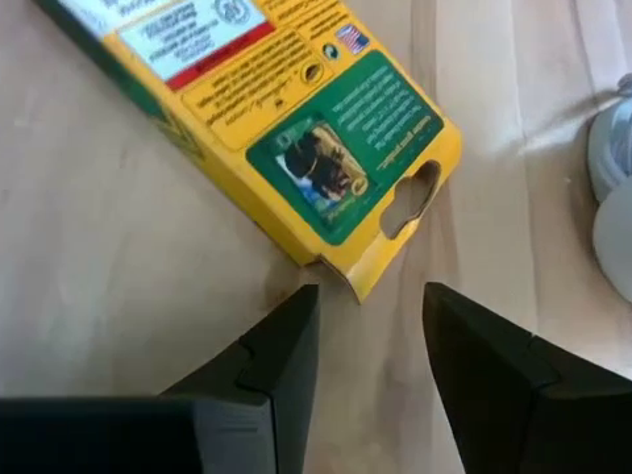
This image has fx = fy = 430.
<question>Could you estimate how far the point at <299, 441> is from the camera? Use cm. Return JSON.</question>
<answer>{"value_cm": 8.1}</answer>
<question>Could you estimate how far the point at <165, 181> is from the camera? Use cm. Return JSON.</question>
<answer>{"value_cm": 10.9}</answer>
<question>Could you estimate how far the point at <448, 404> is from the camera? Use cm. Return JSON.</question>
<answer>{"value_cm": 8.8}</answer>
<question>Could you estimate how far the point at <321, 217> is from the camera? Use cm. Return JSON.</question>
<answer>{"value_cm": 11.5}</answer>
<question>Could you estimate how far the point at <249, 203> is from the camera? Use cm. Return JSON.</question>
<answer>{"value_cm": 11.3}</answer>
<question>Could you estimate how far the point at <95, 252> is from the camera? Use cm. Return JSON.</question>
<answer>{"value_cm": 9.8}</answer>
